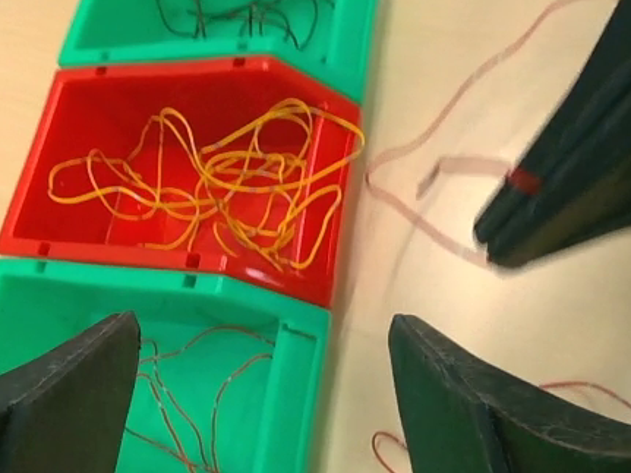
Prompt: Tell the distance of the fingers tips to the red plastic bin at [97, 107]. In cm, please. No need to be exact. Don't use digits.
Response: twenty-six centimetres

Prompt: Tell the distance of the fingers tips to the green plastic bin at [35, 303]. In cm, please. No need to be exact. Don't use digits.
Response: twenty-two centimetres

